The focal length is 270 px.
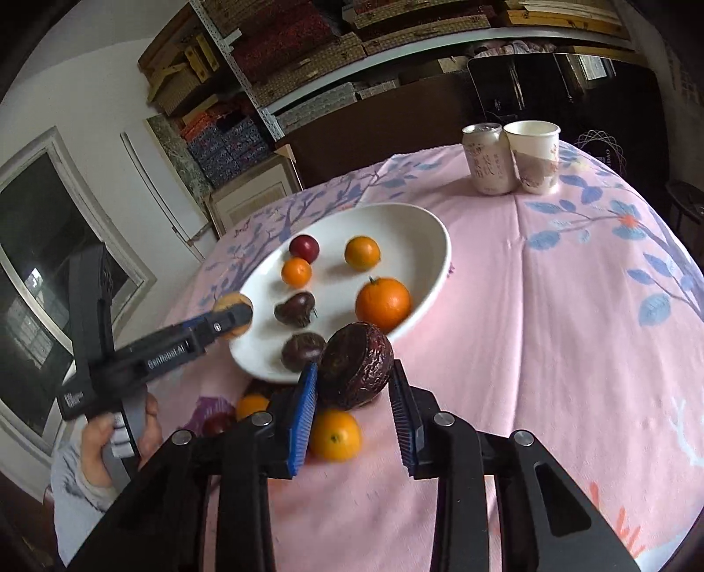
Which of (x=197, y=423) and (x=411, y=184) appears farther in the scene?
(x=411, y=184)

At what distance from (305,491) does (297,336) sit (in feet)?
0.418

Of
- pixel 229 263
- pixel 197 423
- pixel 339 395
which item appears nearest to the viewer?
pixel 339 395

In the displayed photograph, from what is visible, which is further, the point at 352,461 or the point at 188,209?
the point at 188,209

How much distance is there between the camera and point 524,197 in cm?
27.0

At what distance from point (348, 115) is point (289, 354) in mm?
1099

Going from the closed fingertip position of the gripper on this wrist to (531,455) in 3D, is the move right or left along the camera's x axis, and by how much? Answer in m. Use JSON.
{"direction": "right", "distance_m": 0.049}

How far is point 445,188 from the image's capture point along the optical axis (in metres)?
0.362

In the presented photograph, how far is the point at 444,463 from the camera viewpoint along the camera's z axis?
6.2cm

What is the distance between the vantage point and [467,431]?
69 mm

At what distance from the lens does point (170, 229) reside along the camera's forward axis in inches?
47.56

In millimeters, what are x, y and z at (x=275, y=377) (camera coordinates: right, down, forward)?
(-60, 60, 196)

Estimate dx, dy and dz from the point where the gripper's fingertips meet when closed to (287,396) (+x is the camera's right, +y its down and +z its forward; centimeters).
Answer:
(-2.6, -0.1, -3.4)

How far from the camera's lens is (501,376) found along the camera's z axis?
0.158 meters

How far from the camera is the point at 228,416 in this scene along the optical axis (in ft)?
0.656

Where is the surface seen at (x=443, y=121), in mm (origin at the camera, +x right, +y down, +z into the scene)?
(353, -702, 855)

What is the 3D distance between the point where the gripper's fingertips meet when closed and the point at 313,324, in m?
0.148

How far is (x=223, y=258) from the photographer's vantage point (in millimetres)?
564

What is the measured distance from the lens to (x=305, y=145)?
108.2 centimetres

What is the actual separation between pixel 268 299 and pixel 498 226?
0.948ft

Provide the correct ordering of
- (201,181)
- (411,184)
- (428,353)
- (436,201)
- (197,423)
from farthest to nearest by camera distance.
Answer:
(201,181)
(411,184)
(436,201)
(197,423)
(428,353)

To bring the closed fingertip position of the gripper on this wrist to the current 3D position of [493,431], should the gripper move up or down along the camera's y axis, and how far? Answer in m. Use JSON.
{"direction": "down", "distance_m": 0.044}

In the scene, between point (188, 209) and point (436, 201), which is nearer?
point (436, 201)

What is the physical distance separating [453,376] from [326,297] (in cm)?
16.4

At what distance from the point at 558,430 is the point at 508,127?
333 millimetres

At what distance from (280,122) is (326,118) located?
0.253 m

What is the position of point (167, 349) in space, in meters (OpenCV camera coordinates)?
(-0.113, 0.030, 0.135)
